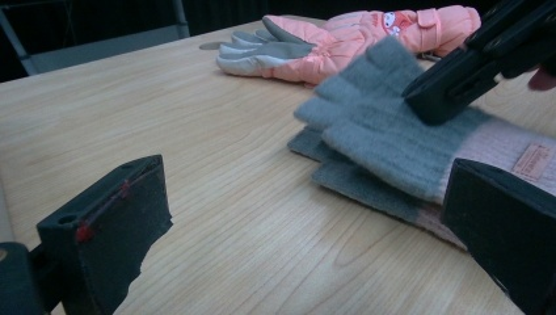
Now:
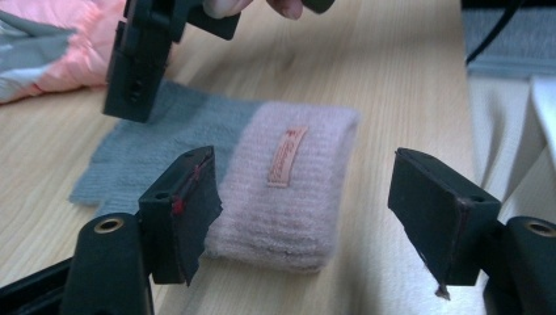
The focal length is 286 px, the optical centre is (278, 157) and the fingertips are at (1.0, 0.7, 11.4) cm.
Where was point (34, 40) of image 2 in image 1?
[285, 43]
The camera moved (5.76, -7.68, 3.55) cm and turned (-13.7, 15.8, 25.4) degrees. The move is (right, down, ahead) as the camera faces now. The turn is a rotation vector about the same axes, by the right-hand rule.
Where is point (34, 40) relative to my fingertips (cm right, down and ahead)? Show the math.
Same point in image 1: (285, 43)
Lens distortion: small
Without the rotation = (285, 43) rotated by (13.7, -15.8, -25.4) degrees = (124, -25)
Parallax in x = 124 − 34 = 90 px
Pixels from centre = 124 − 278 = -154 px
Depth = (focal length × move right − pixels from centre × move ahead) ÷ parallax = (286 × 5.76 − (-154) × 3.55) ÷ 90 = (1647.36 − (-546.7)) ÷ 90 = 2194.06 ÷ 90 = 24.4 cm
Right of the camera ≈ -21.0 cm
Down from the camera ≈ -10.2 cm
From the fingertips = (right, down, depth) − fingertips = (-21.0, -10.2, 24.4) − (1.0, 0.7, 11.4) = (-22.0, -10.9, 13.0) cm
If I closed now, would that point be between the fingertips? no
